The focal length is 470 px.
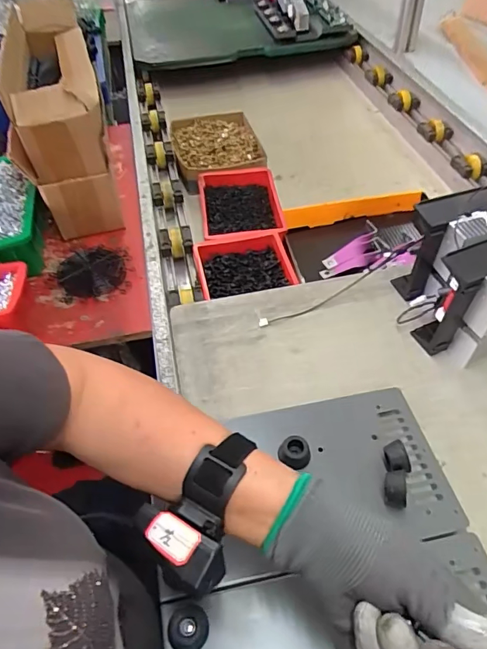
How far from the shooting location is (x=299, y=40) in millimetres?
1220

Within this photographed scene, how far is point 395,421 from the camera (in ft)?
1.538

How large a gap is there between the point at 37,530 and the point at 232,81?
1.211 meters

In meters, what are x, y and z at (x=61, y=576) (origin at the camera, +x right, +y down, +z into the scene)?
(-0.101, 0.140, 0.258)

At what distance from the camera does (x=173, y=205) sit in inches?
32.94

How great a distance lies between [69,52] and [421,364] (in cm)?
73.8

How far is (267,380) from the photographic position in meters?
0.521

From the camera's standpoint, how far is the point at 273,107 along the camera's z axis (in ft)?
3.958

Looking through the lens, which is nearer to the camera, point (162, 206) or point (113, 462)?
point (113, 462)

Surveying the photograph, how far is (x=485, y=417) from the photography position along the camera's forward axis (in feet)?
1.590

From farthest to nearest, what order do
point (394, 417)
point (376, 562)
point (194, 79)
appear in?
point (194, 79) → point (394, 417) → point (376, 562)

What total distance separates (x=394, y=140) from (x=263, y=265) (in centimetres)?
50.7

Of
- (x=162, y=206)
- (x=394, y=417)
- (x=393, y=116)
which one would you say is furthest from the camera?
(x=393, y=116)

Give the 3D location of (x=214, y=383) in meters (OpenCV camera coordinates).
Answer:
(-0.032, 0.066, 0.523)

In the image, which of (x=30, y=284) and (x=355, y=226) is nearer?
(x=30, y=284)

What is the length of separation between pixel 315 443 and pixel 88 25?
1.117 m

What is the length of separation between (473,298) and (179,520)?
351 mm

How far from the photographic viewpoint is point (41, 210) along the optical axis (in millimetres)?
708

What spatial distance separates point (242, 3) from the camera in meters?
1.361

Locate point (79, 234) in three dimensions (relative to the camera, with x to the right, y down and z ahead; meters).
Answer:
(-0.252, -0.138, 0.718)

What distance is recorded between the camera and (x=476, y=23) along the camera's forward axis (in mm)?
1207

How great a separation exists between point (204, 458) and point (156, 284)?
0.343 m
